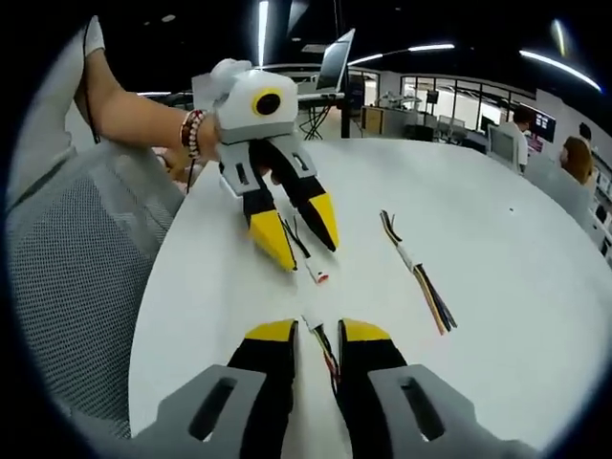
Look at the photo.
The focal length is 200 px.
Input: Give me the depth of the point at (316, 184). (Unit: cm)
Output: 18.0 cm
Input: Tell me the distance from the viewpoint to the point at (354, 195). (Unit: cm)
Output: 28.5 cm
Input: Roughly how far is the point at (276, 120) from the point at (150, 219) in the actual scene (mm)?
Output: 236 mm
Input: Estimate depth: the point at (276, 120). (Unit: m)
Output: 0.167 m
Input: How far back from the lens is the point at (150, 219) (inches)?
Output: 9.1 in
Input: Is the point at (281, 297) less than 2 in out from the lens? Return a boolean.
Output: false
